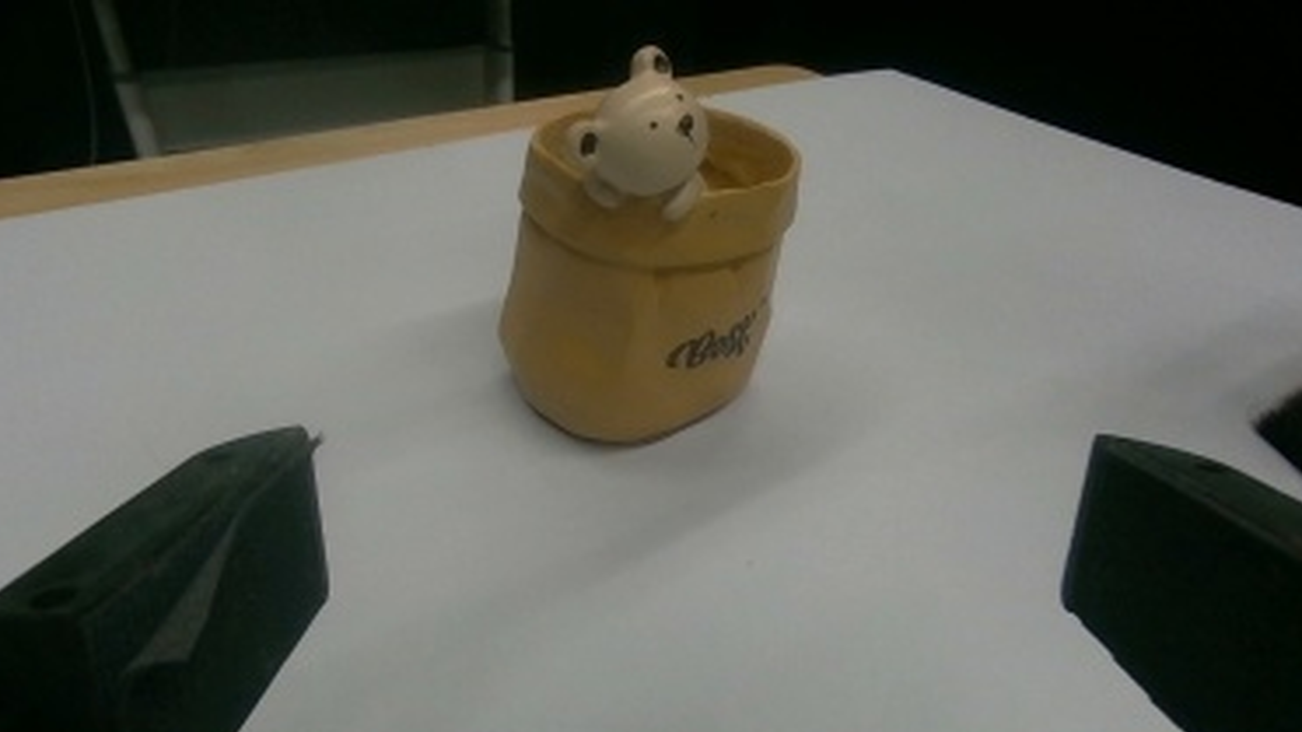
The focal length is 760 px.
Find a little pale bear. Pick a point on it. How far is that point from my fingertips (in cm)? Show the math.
Where the fingertips would meet: pixel (682, 471), depth ≈ 11.4 cm
Little pale bear: pixel (638, 127), depth ≈ 16.4 cm
Ahead = object depth - fingertip depth = 16.4 - 11.4 = 5.0 cm
Right of the fingertips ≈ -0.5 cm
Down from the fingertips ≈ -7.1 cm
Straight-line distance = √(ahead² + right² + down²) = √(5.0² + (-0.5)² + (-7.1)²) = 8.7 cm
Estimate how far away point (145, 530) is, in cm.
6.3
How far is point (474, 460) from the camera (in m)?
0.22
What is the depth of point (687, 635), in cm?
17.9
